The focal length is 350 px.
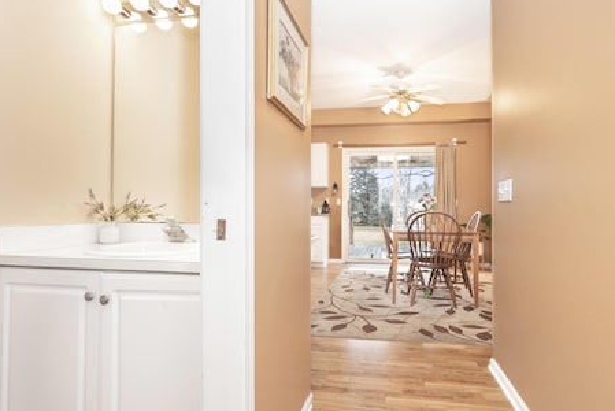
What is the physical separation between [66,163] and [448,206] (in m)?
5.74

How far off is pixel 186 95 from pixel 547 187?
1.75 m

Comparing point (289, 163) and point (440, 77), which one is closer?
point (289, 163)

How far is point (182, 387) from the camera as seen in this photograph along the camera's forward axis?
118cm

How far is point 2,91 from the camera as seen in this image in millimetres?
1435

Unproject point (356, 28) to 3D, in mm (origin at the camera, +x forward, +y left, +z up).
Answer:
(3722, -532, 1830)

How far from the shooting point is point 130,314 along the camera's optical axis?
123 cm

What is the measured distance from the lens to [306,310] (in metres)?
1.70

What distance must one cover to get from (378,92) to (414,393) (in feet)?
15.3

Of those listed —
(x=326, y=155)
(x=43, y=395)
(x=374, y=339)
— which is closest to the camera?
(x=43, y=395)

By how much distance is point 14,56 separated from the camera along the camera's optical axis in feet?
4.87

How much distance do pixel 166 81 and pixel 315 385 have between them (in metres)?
1.82

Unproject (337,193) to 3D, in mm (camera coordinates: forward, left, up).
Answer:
(6678, -603, 205)

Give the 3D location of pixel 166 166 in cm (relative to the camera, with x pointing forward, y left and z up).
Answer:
(189, 71, 19)

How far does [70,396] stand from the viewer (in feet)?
4.19

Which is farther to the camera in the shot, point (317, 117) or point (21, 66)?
point (317, 117)

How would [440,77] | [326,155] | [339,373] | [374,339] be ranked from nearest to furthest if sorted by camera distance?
[339,373] → [374,339] → [440,77] → [326,155]

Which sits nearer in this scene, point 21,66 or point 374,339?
point 21,66

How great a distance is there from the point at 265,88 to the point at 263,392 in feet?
3.16

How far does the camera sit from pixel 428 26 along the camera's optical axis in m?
3.62

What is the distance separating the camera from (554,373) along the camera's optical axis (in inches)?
50.9

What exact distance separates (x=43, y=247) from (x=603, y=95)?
214cm

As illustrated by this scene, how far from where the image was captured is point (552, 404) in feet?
4.23
